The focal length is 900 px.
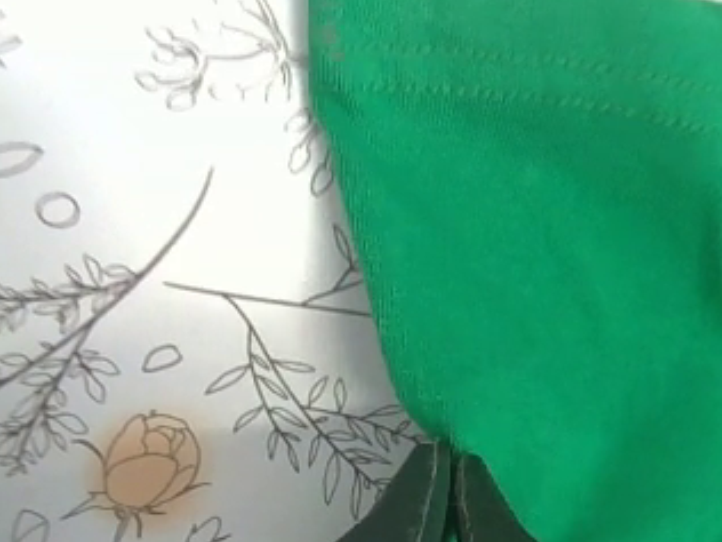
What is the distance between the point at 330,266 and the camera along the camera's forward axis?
16.6 cm

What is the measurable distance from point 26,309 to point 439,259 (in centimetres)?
7.2

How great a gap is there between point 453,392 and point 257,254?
4.4 centimetres

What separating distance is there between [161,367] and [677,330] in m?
0.099

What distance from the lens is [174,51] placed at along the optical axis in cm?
15.9

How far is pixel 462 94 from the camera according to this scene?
0.533 ft

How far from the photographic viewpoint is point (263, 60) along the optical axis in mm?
161

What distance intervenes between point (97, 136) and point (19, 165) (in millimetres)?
13

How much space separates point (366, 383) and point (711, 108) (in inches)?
3.26

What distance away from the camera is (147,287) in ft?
0.532

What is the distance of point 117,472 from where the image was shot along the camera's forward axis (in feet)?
0.541

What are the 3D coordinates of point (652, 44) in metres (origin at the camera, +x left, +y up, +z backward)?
(-0.054, 0.042, -0.165)

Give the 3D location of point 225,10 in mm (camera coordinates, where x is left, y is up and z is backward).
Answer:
(22, 44, -159)

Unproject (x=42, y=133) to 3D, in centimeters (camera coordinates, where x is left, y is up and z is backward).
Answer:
(5.2, 2.2, -15.7)

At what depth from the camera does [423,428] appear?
168 millimetres

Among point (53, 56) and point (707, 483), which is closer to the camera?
point (53, 56)

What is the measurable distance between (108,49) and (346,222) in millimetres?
49

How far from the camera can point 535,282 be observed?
0.168 m

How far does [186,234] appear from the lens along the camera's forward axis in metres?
0.162
